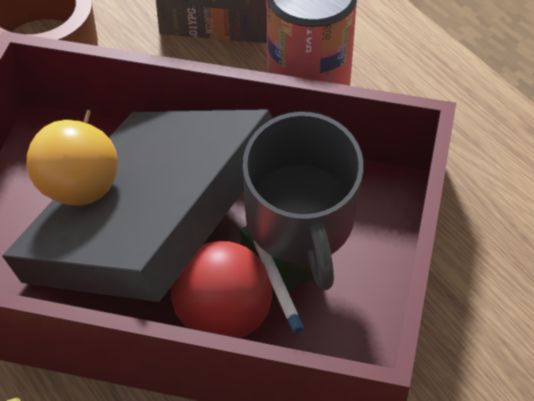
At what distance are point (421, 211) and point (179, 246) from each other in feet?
0.736

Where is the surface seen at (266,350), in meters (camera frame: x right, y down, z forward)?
(0.000, 0.098, 0.699)

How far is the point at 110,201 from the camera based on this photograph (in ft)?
2.619

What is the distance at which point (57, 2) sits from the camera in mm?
1003

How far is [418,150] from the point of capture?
2.882 ft

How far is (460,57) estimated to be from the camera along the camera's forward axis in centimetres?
98.6

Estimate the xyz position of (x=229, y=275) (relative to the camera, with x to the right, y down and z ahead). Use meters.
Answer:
(-0.026, 0.051, 0.739)

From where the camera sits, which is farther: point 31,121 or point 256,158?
point 31,121

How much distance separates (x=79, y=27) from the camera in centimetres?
94.4

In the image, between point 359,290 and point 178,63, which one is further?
point 178,63

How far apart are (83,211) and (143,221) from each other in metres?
0.067

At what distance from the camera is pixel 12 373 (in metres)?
0.775

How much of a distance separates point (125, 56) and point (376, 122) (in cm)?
21.2

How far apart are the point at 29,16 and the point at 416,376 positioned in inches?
20.02

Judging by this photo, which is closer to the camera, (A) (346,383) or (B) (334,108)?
(A) (346,383)

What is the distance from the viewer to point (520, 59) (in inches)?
90.88

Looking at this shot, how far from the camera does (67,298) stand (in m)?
0.813
